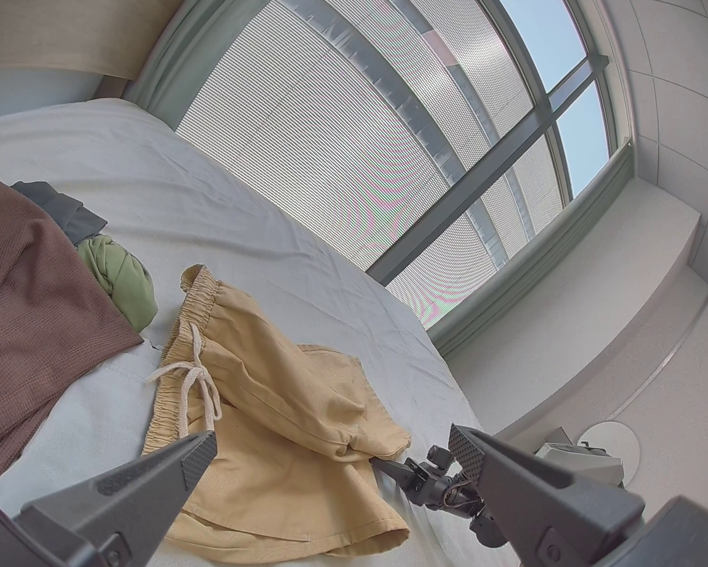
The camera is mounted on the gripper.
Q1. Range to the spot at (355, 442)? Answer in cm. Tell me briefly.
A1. The depth is 28.0 centimeters.

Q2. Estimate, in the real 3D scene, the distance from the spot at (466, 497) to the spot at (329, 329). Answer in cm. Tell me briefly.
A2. 42.8 centimeters

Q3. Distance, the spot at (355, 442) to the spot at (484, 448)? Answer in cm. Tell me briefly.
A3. About 25.9 centimeters.

